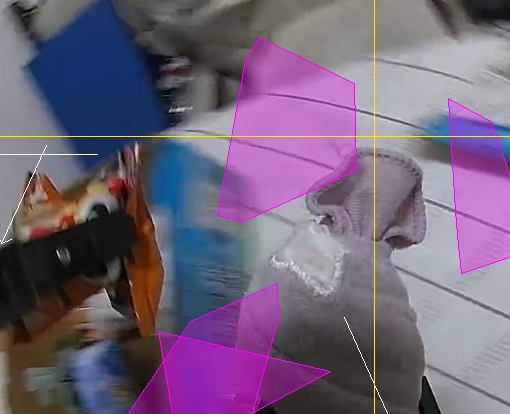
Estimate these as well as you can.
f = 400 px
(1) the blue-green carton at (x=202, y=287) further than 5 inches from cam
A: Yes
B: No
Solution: A: Yes
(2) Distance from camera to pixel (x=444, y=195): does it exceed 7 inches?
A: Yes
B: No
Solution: A: Yes
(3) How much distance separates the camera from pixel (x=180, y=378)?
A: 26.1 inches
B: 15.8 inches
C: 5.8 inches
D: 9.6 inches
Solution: D: 9.6 inches
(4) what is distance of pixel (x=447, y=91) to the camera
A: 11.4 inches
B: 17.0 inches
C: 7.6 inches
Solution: A: 11.4 inches
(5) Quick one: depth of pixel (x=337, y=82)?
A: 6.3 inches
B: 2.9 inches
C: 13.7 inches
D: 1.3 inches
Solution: C: 13.7 inches
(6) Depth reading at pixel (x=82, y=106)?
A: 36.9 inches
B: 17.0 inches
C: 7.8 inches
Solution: A: 36.9 inches
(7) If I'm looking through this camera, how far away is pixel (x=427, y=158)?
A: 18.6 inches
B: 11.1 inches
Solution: B: 11.1 inches
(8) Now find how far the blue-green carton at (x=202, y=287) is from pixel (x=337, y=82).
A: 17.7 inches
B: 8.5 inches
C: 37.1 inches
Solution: B: 8.5 inches
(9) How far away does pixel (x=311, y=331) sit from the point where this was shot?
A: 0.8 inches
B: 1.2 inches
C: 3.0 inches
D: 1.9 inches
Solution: C: 3.0 inches
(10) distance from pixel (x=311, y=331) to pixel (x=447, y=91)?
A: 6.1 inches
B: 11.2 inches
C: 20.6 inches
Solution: B: 11.2 inches
